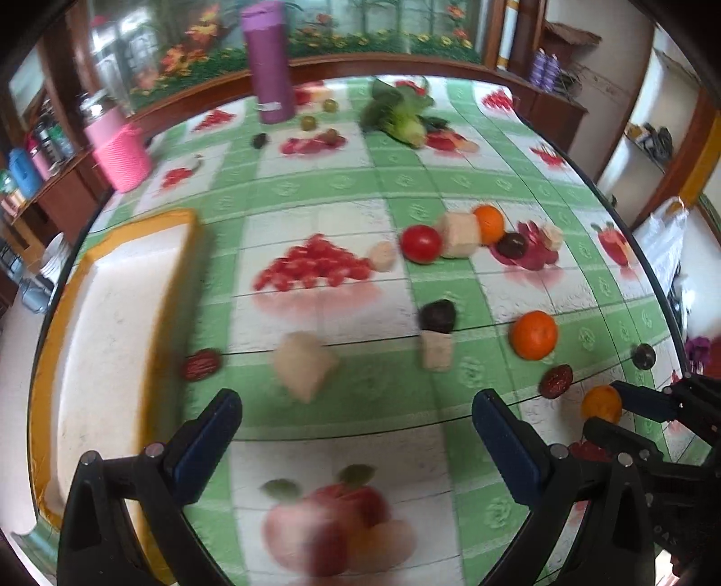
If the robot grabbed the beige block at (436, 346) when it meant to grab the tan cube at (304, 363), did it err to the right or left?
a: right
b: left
a
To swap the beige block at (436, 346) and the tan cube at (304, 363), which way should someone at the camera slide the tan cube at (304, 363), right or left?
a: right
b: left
a
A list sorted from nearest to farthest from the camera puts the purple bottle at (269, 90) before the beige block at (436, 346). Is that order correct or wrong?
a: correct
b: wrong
b
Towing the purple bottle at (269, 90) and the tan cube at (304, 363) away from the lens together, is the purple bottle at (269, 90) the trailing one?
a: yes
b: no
b
